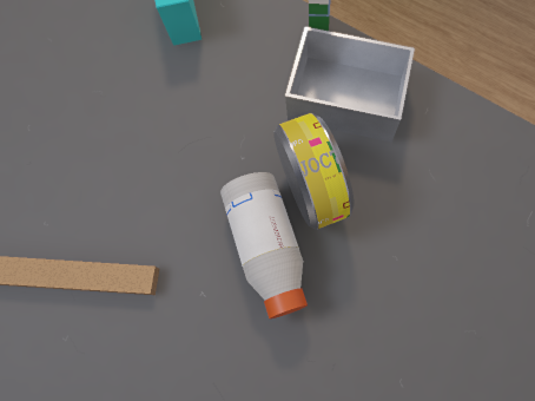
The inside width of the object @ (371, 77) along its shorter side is 65mm.
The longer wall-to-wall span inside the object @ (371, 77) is 91mm.
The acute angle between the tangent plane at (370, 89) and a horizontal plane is 0°.
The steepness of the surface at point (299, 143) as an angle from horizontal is 11°.
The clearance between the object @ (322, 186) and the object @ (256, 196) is 10mm.
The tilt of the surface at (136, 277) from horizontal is 0°.
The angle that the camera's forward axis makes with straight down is 19°.
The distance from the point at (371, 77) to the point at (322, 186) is 162mm.
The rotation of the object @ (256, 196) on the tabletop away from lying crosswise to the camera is 73°.
